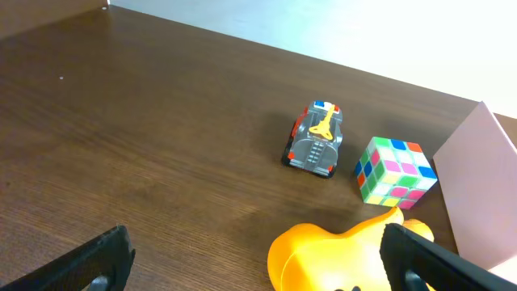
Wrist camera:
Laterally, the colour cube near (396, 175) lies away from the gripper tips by 14 cm to the right.
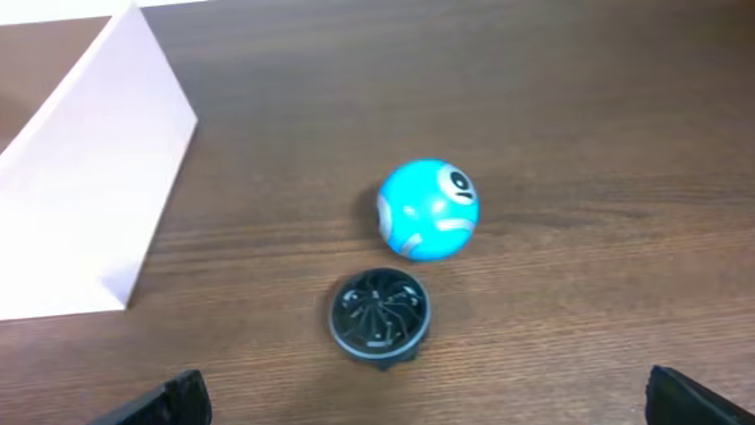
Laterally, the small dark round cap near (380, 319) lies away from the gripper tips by 2 cm to the left.
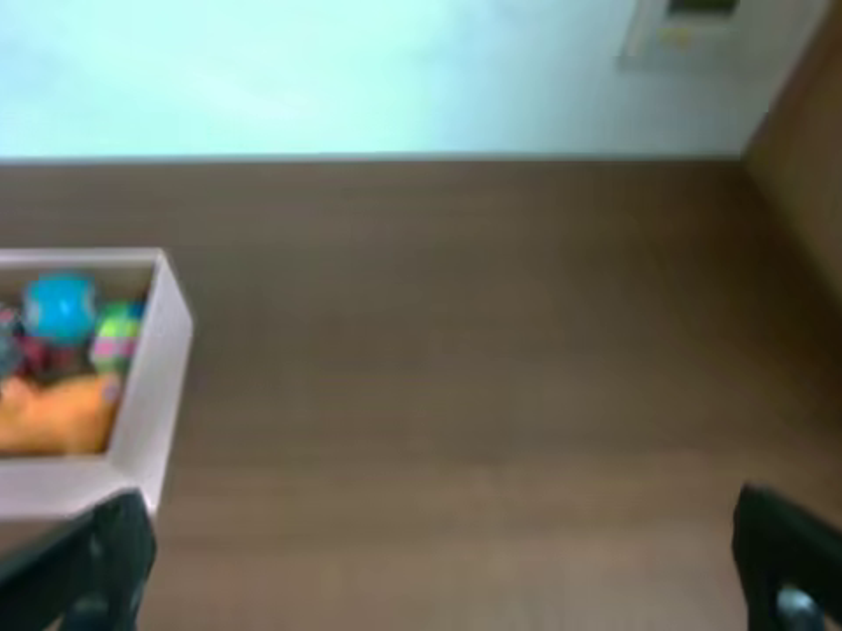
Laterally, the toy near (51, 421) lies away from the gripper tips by 27 cm to the left.
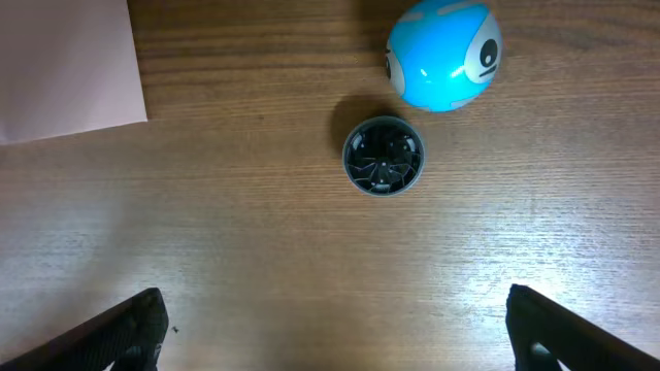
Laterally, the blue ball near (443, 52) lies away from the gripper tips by 6 cm to the right.
